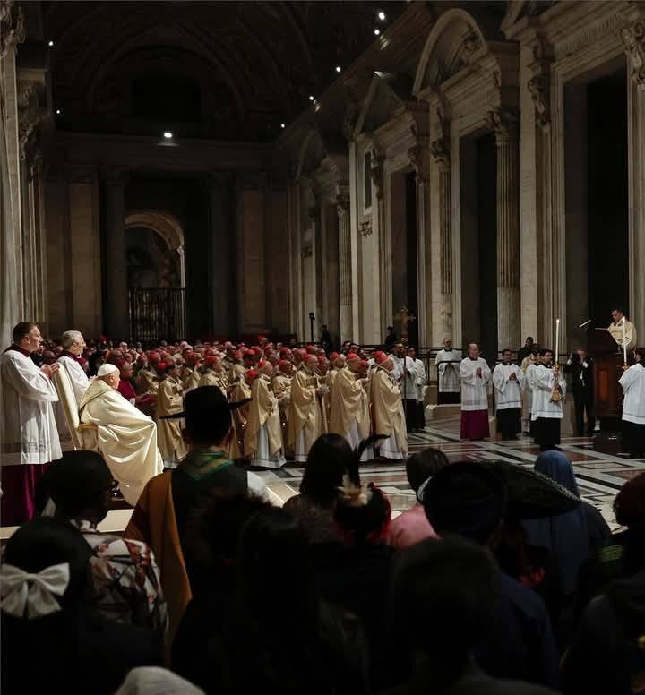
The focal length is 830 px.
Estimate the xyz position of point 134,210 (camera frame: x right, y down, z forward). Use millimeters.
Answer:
(-8961, -6523, 39438)

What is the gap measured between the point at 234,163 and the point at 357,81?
10286 millimetres

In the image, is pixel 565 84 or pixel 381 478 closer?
pixel 381 478

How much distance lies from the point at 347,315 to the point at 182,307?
45.4ft

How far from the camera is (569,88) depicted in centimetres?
1638

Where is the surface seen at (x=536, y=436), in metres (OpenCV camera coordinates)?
(3.44, 1.43, 13.28)

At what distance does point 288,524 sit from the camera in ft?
6.50

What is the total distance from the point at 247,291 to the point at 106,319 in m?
5.89

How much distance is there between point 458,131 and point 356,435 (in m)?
10.6

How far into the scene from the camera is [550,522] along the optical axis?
12.3 feet

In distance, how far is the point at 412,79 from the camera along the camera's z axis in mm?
22719

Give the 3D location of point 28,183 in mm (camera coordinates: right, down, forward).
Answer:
(-7449, -4161, 20906)

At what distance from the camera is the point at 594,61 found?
15.3 metres

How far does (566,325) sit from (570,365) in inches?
106

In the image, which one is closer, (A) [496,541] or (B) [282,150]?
(A) [496,541]

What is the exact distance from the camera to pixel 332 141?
28281 mm

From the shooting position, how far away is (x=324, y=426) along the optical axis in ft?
41.2

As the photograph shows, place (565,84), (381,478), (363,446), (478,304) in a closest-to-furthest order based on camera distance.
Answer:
(363,446) < (381,478) < (565,84) < (478,304)

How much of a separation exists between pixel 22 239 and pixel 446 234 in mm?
10178

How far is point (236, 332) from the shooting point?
35.1 metres

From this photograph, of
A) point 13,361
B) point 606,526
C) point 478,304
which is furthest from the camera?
point 478,304

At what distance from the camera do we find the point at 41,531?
7.59 ft

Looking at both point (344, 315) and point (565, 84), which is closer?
point (565, 84)
